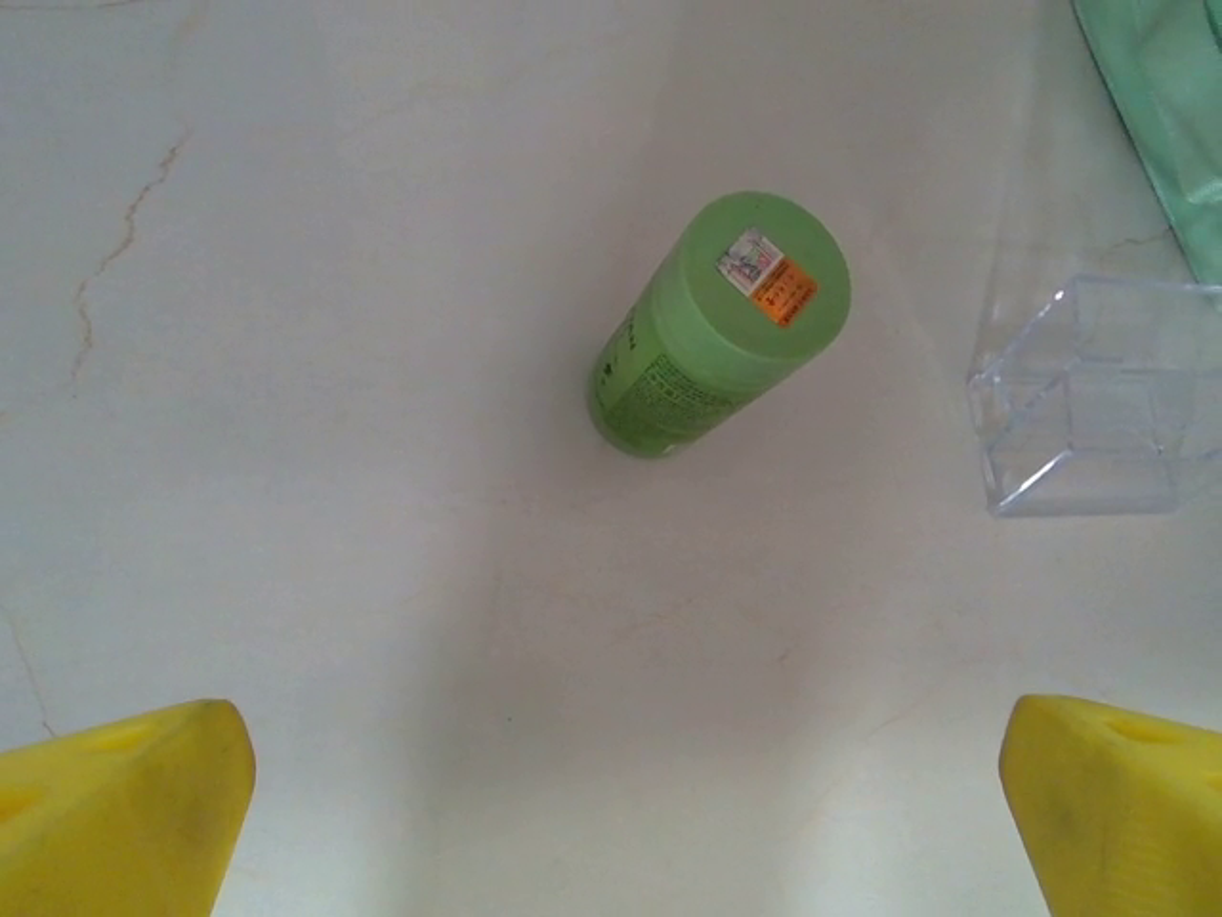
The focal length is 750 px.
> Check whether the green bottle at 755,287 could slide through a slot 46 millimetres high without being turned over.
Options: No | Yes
No
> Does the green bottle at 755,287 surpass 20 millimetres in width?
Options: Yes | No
Yes
